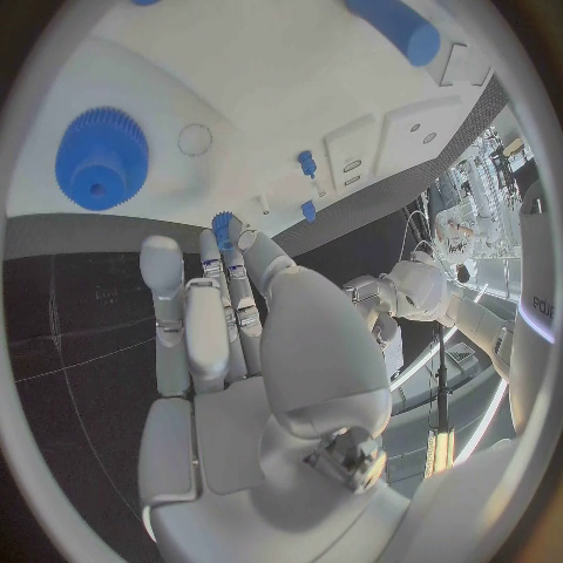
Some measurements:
Estimate the camera's range to the spot at (x=163, y=149). Answer in centimeters. 7 cm
camera-to-spot at (x=378, y=157) minus camera-to-spot at (x=174, y=156)? Answer in centimeters. 7 cm
Compute the depth of the spot at (x=218, y=150) in camera coordinates. Answer in centimeters. 10 cm
